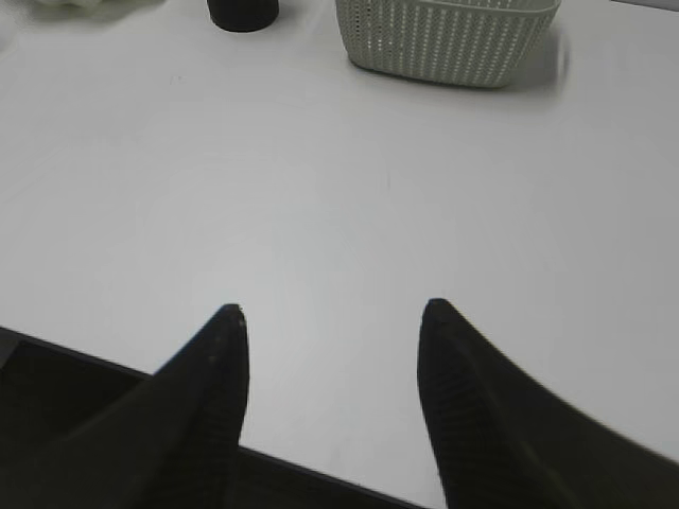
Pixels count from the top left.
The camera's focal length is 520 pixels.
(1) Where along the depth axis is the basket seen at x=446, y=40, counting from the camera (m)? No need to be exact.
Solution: 0.47 meters
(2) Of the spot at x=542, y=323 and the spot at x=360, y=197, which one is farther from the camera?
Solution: The spot at x=360, y=197
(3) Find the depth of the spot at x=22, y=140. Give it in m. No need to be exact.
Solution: 0.47 meters
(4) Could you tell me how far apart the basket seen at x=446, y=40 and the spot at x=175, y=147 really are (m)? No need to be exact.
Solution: 0.26 meters
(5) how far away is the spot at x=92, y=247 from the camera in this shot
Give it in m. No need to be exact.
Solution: 0.40 meters
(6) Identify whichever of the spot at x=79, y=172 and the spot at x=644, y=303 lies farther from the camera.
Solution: The spot at x=79, y=172
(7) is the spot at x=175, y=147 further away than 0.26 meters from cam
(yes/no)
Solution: Yes
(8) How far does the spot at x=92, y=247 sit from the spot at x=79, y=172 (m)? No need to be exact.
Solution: 0.08 meters
